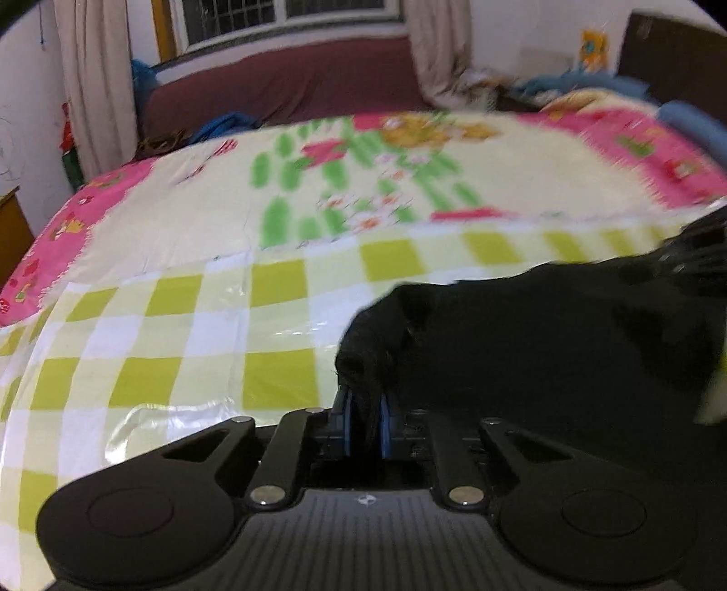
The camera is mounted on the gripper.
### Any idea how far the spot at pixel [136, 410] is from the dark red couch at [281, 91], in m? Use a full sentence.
The direct distance between the spot at pixel [136, 410] and the dark red couch at [281, 91] works out to 1.803 m.

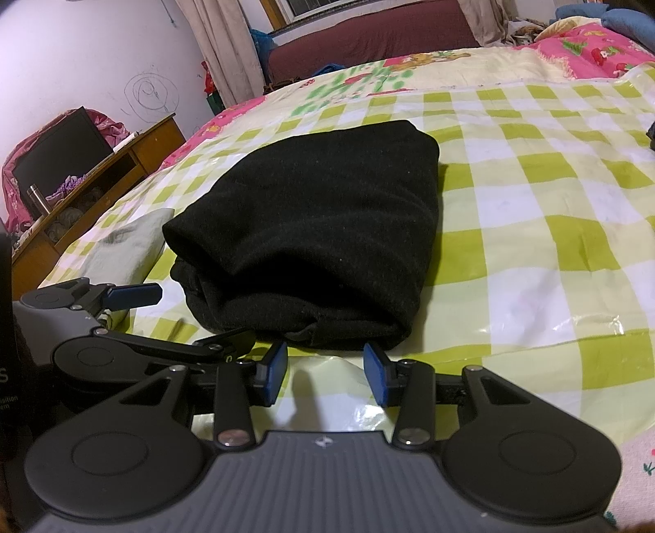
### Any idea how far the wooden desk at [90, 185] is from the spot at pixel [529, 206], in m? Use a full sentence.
The direct distance between the wooden desk at [90, 185] and the spot at pixel [529, 206] works out to 1.767 m.

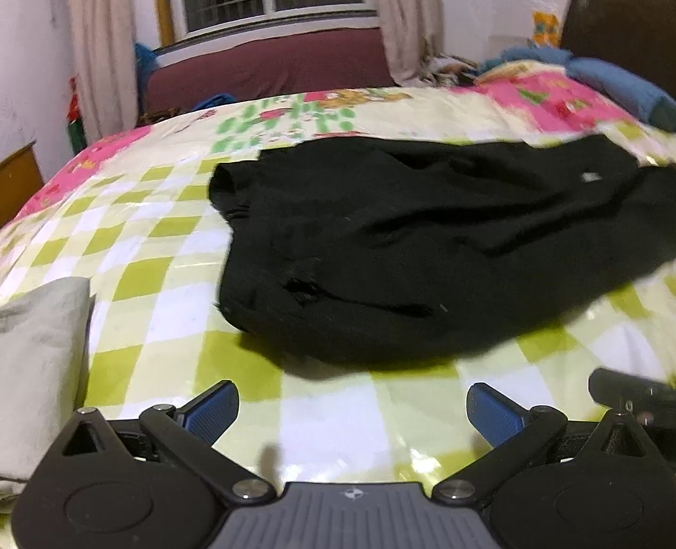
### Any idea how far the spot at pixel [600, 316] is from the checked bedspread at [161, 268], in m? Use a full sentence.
The direct distance between the spot at pixel [600, 316] and the checked bedspread at [161, 268] works out to 0.408 m.

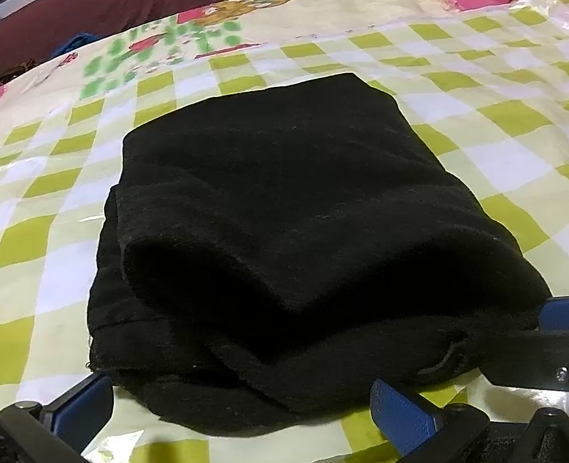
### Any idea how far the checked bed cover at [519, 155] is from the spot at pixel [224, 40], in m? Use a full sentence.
The direct distance between the checked bed cover at [519, 155] and the spot at pixel [224, 40] works out to 0.580 m.

